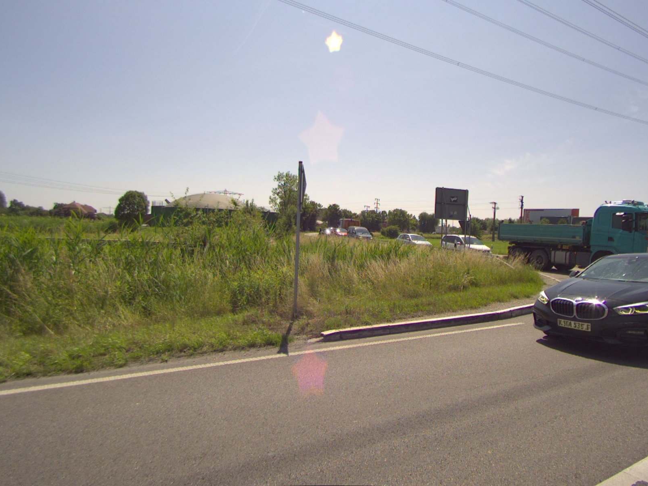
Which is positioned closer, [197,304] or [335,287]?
[197,304]

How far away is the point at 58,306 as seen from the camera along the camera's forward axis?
6.78 m

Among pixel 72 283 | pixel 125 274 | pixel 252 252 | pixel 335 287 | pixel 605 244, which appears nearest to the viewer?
pixel 72 283

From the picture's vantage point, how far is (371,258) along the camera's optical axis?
1302 cm

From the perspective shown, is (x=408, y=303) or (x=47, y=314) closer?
(x=47, y=314)

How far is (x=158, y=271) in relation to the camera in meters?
7.02

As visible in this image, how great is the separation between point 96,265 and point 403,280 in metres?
6.91

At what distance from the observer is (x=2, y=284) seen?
680 centimetres

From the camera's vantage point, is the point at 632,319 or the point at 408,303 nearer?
the point at 632,319

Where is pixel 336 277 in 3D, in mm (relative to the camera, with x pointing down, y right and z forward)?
(868, 334, 10344)

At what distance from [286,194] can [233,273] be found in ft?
208

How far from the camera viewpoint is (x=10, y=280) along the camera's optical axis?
22.1 feet

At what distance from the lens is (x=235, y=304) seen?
8.35 metres

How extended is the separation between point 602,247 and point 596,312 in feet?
49.9

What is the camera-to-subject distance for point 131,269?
8.42 metres

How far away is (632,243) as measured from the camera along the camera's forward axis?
56.5 ft

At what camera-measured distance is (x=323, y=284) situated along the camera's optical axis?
9380 millimetres

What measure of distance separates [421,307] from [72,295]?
21.1 ft

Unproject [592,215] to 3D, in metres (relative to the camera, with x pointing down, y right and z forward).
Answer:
(-1.24, 12.74, 18.66)

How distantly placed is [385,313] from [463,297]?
278 cm

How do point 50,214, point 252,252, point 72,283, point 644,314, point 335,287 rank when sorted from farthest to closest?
point 50,214
point 252,252
point 335,287
point 72,283
point 644,314

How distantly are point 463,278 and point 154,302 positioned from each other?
838 cm

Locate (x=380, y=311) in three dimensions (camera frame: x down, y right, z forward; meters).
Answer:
(1.22, 1.04, 7.32)
